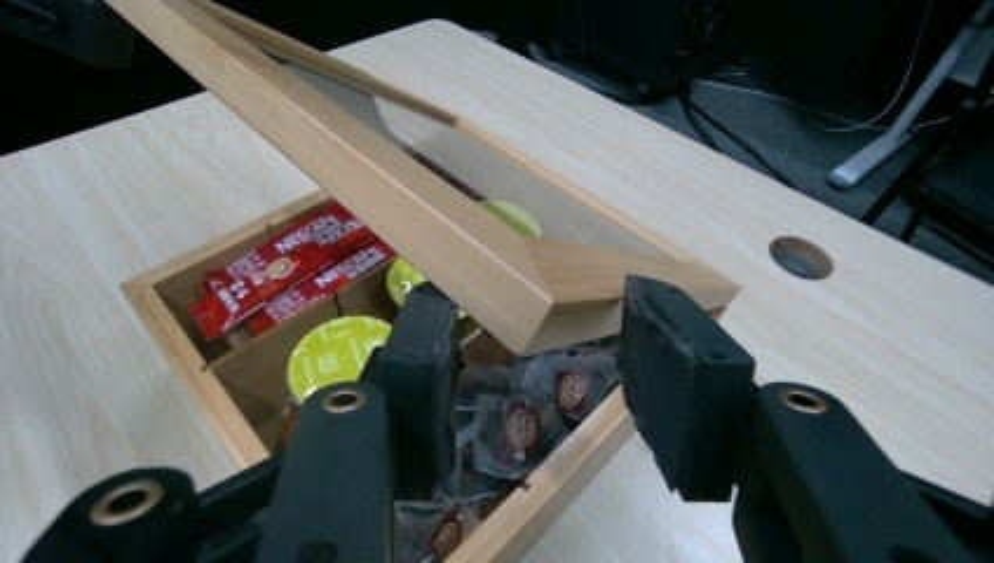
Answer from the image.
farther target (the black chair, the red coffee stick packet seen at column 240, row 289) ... The black chair.
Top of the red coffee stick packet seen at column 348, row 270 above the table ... 0.074m.
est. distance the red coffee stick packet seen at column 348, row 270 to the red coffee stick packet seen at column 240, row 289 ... 0.056m.
